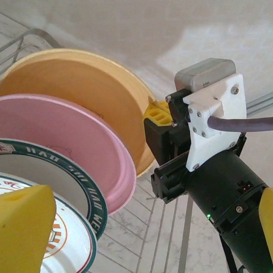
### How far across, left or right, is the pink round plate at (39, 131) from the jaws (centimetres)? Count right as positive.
-13.0

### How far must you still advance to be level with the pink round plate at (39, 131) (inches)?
6.1

